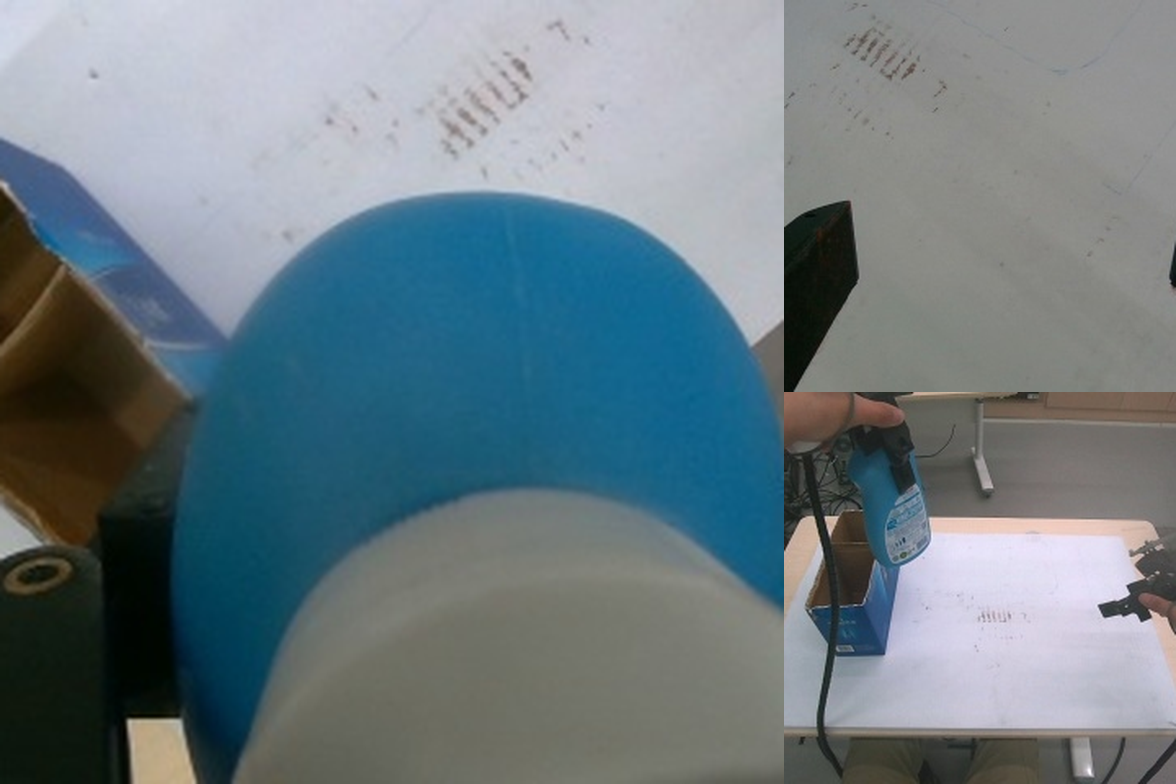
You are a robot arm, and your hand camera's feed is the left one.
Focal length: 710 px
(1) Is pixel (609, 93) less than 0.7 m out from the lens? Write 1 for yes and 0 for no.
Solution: 1
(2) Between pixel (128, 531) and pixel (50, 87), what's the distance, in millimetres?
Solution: 460 mm.
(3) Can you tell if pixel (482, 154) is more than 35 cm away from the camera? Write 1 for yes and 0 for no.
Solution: 1
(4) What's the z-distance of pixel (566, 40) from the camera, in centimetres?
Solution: 45.7 cm.
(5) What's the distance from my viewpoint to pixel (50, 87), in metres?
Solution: 0.449 m.
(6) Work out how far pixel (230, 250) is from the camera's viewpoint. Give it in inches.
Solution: 18.4 in.
